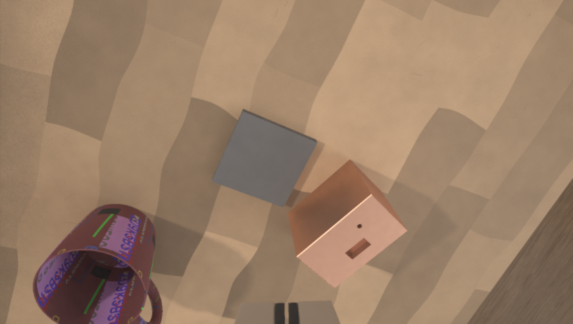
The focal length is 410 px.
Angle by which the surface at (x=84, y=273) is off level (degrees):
84 degrees
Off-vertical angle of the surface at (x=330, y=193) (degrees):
0 degrees
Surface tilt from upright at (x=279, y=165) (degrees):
90 degrees
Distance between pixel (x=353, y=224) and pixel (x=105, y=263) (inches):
10 inches
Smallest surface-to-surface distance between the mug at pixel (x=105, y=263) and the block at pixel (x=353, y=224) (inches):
5 inches
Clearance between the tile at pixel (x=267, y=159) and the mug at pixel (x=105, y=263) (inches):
3 inches
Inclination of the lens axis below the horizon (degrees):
66 degrees
